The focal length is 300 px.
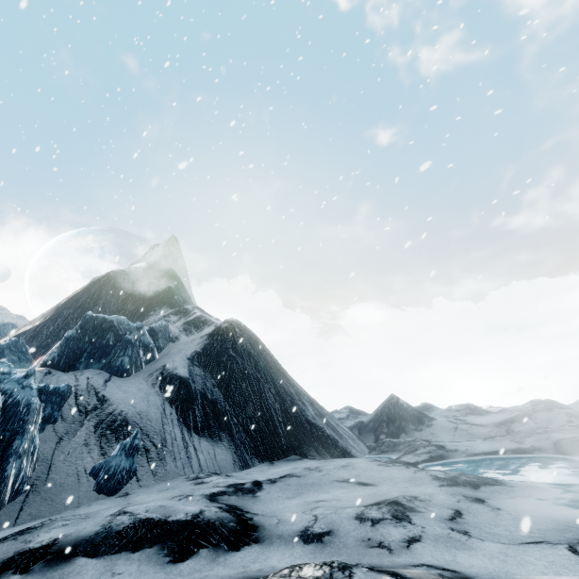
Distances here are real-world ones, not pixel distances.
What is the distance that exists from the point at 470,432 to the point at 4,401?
28848mm

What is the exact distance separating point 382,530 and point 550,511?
416cm

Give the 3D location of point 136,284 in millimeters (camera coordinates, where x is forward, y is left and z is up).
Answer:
(40678, 20713, 574)

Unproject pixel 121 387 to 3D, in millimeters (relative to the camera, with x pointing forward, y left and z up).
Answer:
(16700, 9351, -5469)

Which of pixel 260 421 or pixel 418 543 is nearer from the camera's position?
pixel 418 543

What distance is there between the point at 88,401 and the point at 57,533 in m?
9.99

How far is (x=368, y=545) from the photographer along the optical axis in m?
5.09

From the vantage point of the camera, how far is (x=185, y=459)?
12.9 m

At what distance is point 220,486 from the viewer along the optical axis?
967 cm

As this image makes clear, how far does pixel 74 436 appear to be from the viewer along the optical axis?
12846 mm

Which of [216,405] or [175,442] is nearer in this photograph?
[175,442]

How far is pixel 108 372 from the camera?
18133 millimetres

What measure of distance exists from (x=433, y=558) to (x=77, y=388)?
17.3 meters

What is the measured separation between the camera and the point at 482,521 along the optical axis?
608 centimetres

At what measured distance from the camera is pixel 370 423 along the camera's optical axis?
1141 inches

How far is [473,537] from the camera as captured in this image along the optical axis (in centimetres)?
508

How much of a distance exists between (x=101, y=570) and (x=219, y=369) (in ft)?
49.5

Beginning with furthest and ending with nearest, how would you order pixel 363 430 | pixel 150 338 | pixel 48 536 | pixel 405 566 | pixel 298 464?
pixel 363 430
pixel 150 338
pixel 298 464
pixel 48 536
pixel 405 566

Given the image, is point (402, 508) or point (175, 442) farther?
point (175, 442)

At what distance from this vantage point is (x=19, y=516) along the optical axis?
9168 mm

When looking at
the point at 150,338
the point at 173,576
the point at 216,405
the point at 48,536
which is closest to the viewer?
the point at 173,576

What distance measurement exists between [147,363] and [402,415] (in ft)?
72.3

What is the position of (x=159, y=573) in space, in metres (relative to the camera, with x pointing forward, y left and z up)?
(4.77, 2.06, -4.53)
